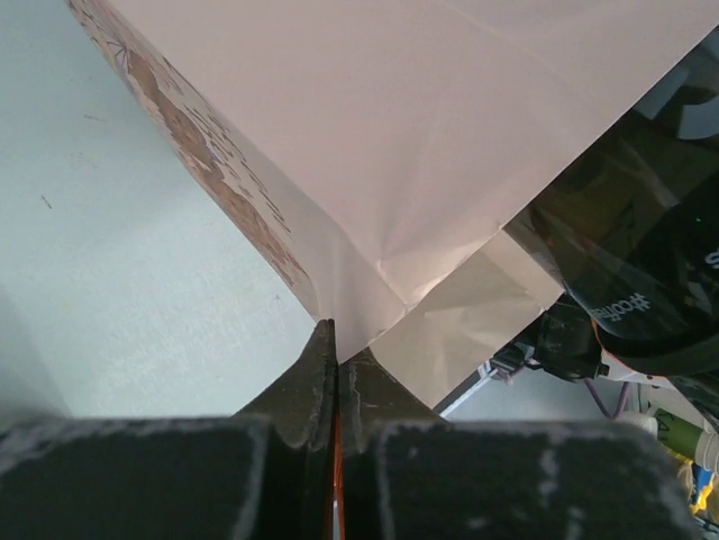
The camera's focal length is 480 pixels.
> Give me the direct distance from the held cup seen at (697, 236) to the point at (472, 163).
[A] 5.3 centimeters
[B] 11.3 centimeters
[A] 5.3 centimeters
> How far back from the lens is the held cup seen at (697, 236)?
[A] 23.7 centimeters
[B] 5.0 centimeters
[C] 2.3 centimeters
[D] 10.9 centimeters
[D] 10.9 centimeters
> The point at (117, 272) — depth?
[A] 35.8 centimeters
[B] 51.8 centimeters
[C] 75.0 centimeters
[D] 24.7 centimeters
[A] 35.8 centimeters
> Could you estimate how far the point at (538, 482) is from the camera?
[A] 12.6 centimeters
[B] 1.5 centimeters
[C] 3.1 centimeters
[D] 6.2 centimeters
[C] 3.1 centimeters
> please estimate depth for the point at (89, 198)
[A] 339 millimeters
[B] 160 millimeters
[A] 339 millimeters
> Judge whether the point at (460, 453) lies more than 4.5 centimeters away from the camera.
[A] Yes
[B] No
[B] No
